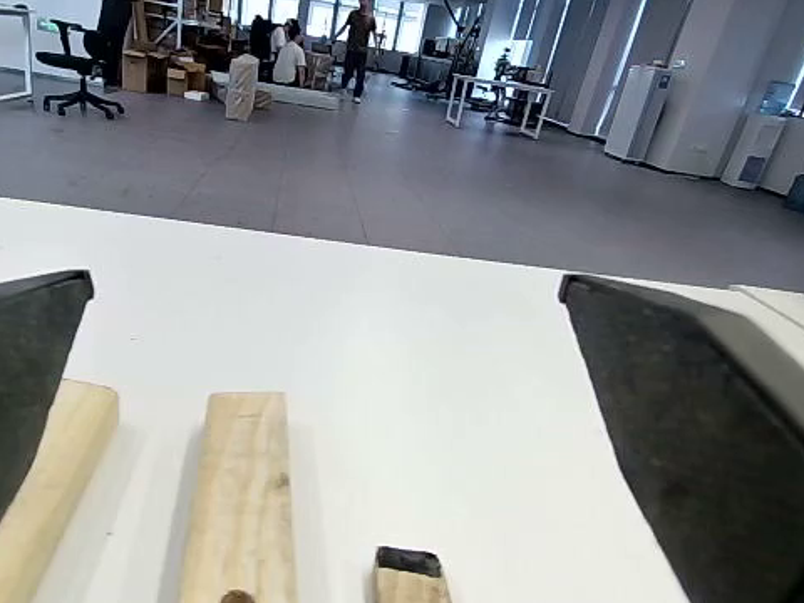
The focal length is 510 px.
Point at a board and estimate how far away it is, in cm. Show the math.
Position in the image: (240, 538)
Opposite edges: (191, 510), (290, 510)
Apparent size = 290 - 191 = 99 px
Real size ~ 3.3 cm
Depth = focal length * real size / apparent size = 510 * 3.3 / 99 = 17.0 cm
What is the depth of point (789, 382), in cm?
5.4
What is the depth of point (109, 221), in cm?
42.6
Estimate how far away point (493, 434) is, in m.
0.26
